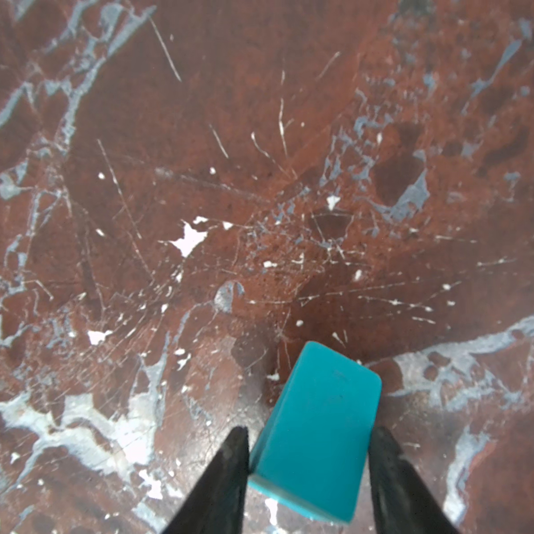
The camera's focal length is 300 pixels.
the teal wooden block located at <309, 453> width estimate: 30 mm
depth at the teal wooden block located at <309, 453>: 84 mm
